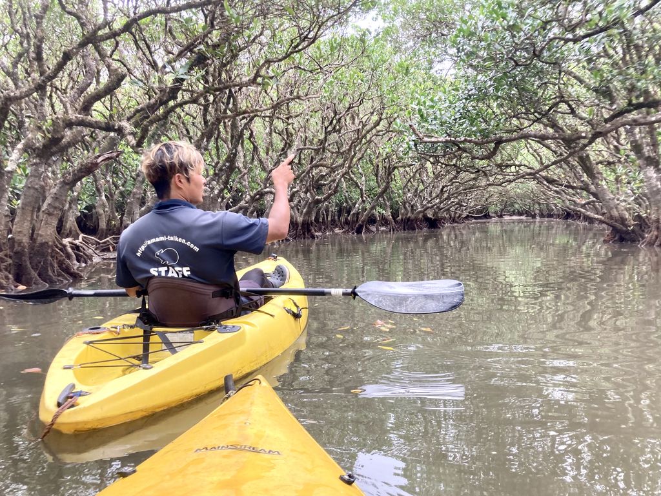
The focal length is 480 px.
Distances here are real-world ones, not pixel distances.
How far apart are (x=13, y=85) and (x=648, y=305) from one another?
405 inches

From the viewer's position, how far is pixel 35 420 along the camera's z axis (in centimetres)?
269

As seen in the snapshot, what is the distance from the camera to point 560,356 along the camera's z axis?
3590 millimetres

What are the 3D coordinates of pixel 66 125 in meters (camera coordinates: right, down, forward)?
(-3.45, -1.60, 6.23)

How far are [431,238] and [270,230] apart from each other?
17.0 m

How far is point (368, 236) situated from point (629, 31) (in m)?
15.6

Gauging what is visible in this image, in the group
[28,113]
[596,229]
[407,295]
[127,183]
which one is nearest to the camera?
[407,295]

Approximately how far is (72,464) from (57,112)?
11.4 meters

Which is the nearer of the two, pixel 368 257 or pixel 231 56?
pixel 231 56

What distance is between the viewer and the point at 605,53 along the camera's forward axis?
817 centimetres

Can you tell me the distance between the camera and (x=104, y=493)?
1.34 meters

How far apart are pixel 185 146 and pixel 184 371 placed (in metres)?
1.38

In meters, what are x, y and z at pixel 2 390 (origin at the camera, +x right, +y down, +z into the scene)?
(-2.16, 0.94, 3.14)

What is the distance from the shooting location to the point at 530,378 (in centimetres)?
314

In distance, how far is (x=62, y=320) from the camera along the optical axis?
17.4ft

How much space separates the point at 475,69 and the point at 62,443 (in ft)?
26.6

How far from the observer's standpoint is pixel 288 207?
3.08 m

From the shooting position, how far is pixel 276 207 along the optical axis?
3008 mm

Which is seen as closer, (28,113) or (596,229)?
(28,113)

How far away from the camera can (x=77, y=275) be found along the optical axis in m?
8.29

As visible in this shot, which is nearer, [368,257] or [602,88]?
[602,88]

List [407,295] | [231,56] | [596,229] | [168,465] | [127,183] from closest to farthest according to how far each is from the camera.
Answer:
[168,465] < [407,295] < [231,56] < [127,183] < [596,229]

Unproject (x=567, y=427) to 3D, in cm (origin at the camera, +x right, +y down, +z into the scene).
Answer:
(122, 92, 244)
